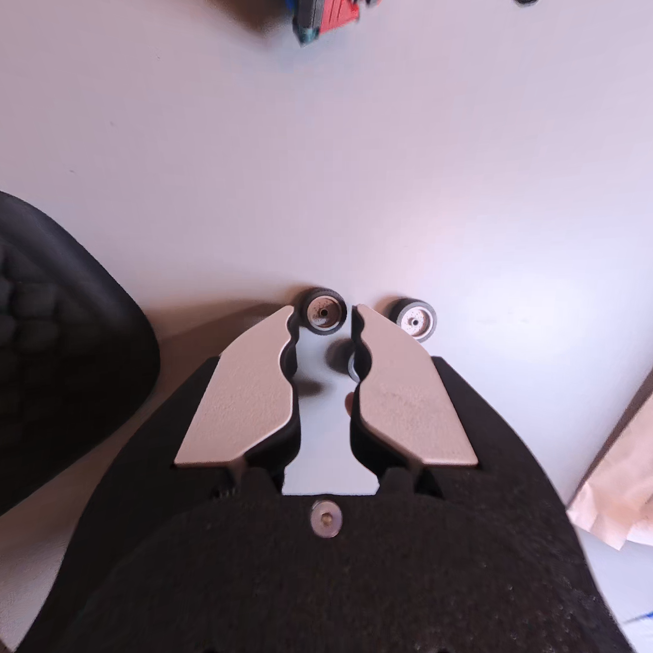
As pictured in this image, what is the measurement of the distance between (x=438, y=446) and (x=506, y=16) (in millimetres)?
191

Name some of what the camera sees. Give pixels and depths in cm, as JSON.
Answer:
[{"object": "loose wheel", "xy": [323, 314], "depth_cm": 14.0}, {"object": "table", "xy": [318, 159], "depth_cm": 13.1}]

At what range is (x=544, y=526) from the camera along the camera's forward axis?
2.05 inches

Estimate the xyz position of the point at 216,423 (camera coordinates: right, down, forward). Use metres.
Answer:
(-0.029, 0.025, 0.071)

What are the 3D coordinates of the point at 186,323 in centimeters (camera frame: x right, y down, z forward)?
(-7.2, -0.1, 14.2)

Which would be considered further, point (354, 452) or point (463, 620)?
point (354, 452)

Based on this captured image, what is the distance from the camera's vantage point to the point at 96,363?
0.407 feet

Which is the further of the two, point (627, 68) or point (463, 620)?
point (627, 68)

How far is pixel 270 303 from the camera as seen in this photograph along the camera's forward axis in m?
0.145

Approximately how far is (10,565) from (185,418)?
207 millimetres

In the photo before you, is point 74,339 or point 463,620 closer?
point 463,620

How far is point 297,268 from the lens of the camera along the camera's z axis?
0.142 metres

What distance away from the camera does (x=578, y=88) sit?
138 mm

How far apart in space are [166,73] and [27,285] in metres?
0.106

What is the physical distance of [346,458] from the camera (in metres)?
0.174

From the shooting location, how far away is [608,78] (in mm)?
139

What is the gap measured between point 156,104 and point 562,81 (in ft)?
0.636

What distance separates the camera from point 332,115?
0.128 meters
